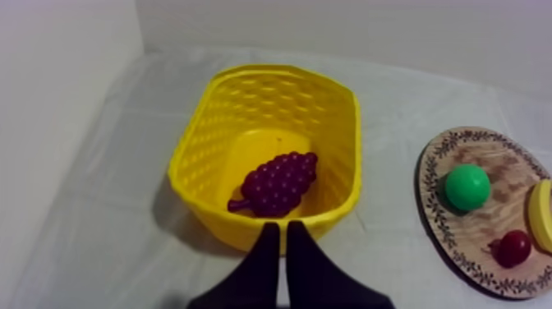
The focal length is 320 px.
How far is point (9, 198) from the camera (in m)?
0.30
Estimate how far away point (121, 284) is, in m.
0.32
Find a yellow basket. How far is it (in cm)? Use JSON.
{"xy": [205, 140], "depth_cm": 38.2}
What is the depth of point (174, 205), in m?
0.40
